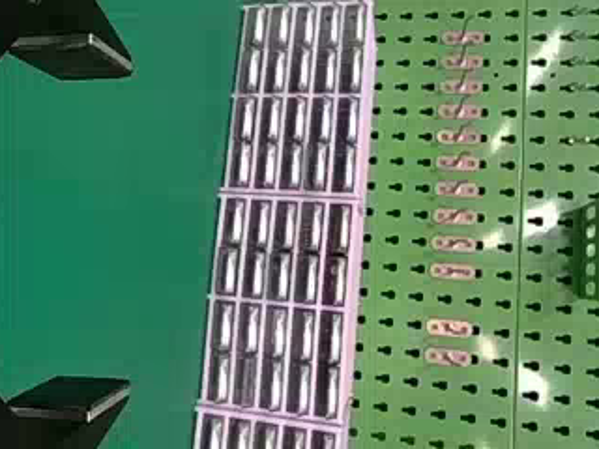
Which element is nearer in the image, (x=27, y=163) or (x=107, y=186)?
(x=27, y=163)

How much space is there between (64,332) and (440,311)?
56.2 centimetres

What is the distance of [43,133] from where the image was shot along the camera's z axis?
363 mm

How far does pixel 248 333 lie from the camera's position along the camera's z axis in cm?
61.7

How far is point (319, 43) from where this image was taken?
2.146ft

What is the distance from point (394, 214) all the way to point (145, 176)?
17.57 inches

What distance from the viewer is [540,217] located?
68.0cm

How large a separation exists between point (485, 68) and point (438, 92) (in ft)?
0.319

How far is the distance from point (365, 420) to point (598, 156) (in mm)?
619

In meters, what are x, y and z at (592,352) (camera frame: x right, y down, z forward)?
(0.486, 0.213, 0.630)

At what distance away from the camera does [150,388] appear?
513 millimetres

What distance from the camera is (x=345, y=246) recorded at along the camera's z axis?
593 mm

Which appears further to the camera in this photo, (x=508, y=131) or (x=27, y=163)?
(x=508, y=131)

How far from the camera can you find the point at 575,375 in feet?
2.071

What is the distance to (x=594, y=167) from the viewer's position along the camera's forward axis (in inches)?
26.40

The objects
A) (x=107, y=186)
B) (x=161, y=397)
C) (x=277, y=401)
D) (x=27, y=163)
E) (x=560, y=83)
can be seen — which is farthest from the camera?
(x=560, y=83)

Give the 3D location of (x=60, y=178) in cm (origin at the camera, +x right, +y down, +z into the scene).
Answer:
(-21.6, -4.1, 38.0)

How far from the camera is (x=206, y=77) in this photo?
60.1cm

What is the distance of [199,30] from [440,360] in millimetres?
645

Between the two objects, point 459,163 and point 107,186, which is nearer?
point 107,186

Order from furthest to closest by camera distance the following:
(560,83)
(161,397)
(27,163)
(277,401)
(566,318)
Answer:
1. (560,83)
2. (566,318)
3. (277,401)
4. (161,397)
5. (27,163)

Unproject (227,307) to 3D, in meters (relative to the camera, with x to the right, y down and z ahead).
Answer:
(-0.109, 0.128, 0.626)

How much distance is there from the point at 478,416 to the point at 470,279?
0.231 metres
